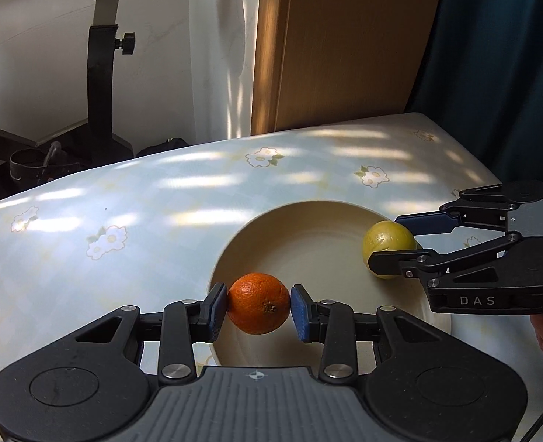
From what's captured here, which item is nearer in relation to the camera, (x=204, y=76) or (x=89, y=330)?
(x=89, y=330)

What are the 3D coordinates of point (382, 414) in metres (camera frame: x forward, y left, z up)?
(0.043, -0.023, -0.040)

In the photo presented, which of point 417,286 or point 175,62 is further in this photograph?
point 175,62

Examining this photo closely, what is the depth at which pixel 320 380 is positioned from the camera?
58 millimetres

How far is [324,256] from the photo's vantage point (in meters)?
0.236

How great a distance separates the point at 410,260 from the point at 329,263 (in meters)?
0.079

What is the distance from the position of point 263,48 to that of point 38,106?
80.9 centimetres

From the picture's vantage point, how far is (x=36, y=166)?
0.350 m

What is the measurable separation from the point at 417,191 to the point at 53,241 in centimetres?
42.8

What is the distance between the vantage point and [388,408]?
44mm

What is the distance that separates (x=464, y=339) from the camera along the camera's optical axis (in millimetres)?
196

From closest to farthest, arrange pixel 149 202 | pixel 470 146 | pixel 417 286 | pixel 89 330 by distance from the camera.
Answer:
1. pixel 89 330
2. pixel 417 286
3. pixel 149 202
4. pixel 470 146

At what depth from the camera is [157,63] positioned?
2.394ft

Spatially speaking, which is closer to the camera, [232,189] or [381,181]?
[232,189]

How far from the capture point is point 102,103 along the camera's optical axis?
0.503 m

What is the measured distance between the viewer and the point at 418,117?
472 mm

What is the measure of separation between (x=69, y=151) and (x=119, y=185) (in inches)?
17.24

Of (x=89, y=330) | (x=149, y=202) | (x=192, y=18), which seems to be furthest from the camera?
(x=192, y=18)

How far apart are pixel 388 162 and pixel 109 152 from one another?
0.632 metres

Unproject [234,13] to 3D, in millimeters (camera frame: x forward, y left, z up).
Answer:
(394, 63, 378)

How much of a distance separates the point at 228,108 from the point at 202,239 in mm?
432

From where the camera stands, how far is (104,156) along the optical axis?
595 millimetres

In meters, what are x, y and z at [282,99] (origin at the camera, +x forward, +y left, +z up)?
(0.368, -0.018, 0.175)
